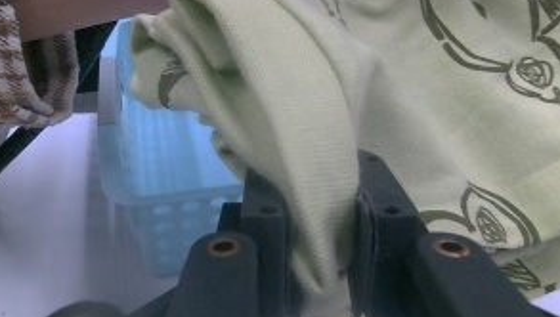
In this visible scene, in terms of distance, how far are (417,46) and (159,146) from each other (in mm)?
261

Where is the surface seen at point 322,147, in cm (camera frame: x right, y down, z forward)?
(0.9, -0.2, 8.5)

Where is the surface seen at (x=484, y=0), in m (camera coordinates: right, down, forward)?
(0.084, -0.065, 0.171)

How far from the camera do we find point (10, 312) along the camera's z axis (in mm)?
245

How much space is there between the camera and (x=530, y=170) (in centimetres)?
13.2

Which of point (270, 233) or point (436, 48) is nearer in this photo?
point (270, 233)

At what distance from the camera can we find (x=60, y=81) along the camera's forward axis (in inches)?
7.99

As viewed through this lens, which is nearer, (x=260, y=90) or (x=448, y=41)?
(x=260, y=90)

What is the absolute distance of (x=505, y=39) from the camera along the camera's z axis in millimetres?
166

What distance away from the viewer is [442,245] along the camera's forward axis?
0.071 metres

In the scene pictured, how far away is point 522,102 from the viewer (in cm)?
14.9

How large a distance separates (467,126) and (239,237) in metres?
0.104

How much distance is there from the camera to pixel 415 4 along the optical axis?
0.163 metres

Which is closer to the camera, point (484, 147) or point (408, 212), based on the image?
point (408, 212)

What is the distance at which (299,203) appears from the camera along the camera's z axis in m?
0.081

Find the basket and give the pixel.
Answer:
(157,186)

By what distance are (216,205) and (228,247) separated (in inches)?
5.93

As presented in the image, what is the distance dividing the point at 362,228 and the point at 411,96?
0.251 feet
